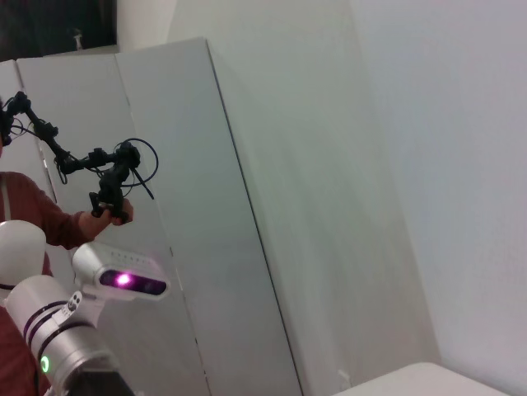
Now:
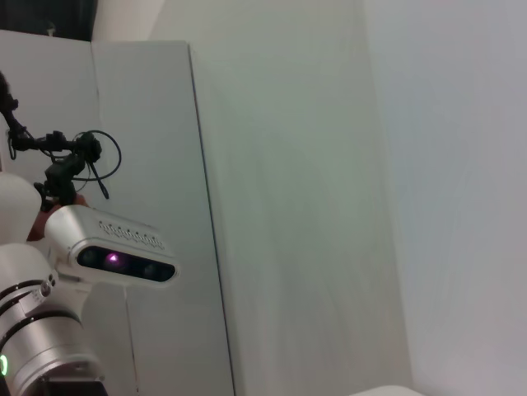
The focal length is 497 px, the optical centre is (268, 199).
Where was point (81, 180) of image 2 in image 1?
[127, 186]
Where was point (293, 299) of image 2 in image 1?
[334, 276]
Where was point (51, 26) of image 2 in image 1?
[77, 32]
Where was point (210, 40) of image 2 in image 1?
[225, 36]
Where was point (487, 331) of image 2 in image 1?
[497, 310]
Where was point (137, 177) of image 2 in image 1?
[176, 177]
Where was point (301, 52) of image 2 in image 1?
[310, 43]
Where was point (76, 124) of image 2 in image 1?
[114, 136]
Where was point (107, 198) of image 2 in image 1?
[153, 198]
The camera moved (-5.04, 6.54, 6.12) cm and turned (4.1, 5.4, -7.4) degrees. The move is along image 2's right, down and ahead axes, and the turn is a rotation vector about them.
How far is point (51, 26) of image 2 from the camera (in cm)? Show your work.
Same point in image 1: (77, 32)
Lens distortion: small
Without the rotation = (77, 32) rotated by (-4.1, -5.4, 7.4) degrees = (48, 39)
Disparity in y = 39 - 26 = 13 px
Pixels from centre = 39 - 199 = -160 px
Depth = (focal length * move down - pixels from centre * move ahead) / disparity = (497 * 6.54 - (-160) * 6.12) / 13 = (3250.38 - (-979.2)) / 13 = 4229.58 / 13 = 325.4 cm
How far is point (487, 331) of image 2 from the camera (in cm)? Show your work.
Same point in image 1: (497, 310)
Lens distortion: small
Without the rotation = (497, 310) rotated by (-4.1, -5.4, 7.4) degrees = (429, 369)
Disparity in x = 429 - 487 = -58 px
Pixels from centre = 429 - 268 = 161 px
Depth = (focal length * move right - pixels from centre * move ahead) / disparity = (497 * (-5.04) - 161 * 6.12) / (-58) = (-2504.88 - 985.32) / (-58) = -3490.2 / (-58) = 60.2 cm
